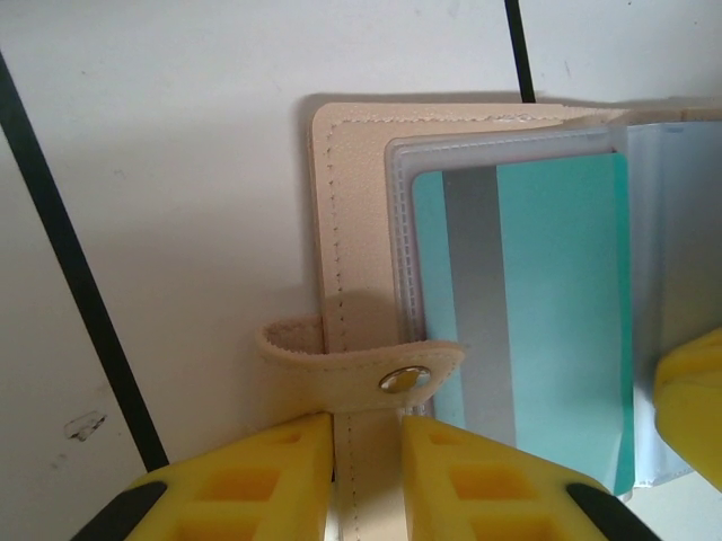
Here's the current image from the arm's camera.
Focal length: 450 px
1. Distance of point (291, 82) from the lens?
8.3 centimeters
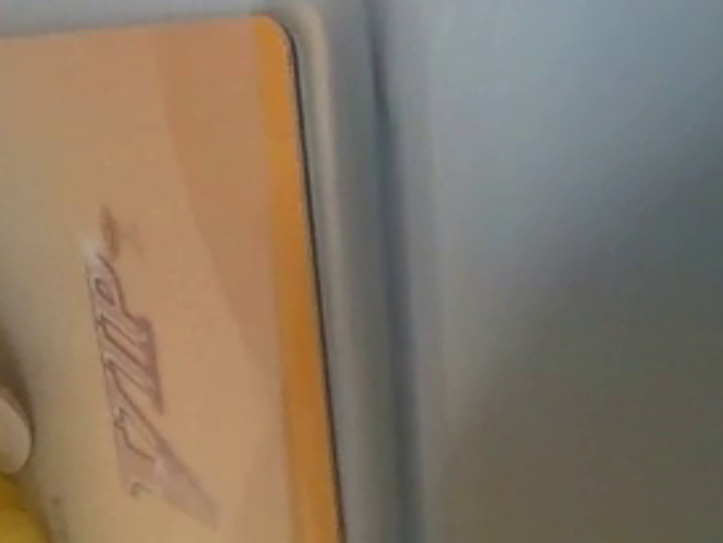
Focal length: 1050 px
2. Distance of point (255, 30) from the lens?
8.7 centimeters
